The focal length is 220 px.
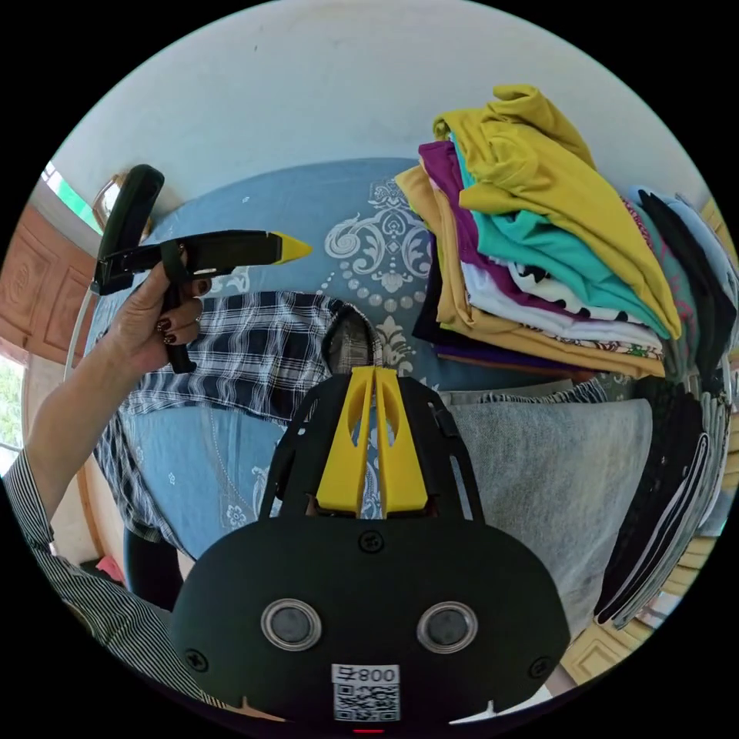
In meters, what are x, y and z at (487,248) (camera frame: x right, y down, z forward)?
(0.073, -0.079, 0.107)

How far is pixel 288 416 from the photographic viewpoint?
0.251 metres

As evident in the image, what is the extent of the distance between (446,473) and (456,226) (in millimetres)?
202

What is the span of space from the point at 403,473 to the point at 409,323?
229 millimetres

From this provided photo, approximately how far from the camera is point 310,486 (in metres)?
0.062

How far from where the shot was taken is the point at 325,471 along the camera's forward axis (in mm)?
67

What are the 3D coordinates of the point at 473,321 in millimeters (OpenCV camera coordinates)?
(81, -42, 151)

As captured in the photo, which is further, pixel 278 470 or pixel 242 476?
pixel 242 476

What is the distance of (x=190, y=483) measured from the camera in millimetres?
256

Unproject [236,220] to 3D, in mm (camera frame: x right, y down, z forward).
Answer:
(-292, -346, 350)

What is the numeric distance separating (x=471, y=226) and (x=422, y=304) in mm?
141

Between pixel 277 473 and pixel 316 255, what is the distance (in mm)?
334

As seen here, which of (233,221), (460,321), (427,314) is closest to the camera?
(460,321)

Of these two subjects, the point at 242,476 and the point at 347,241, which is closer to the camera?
the point at 242,476

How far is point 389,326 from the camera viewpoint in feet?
0.889

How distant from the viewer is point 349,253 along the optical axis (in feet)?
0.987

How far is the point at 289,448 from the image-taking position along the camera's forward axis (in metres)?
0.074

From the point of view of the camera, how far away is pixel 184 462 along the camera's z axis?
0.866 feet

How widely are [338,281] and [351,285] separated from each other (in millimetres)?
22

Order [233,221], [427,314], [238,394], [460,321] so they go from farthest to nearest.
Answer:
1. [233,221]
2. [238,394]
3. [427,314]
4. [460,321]

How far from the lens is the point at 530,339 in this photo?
160 mm

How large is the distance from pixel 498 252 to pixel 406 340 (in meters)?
0.166

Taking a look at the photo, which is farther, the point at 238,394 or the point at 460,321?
the point at 238,394
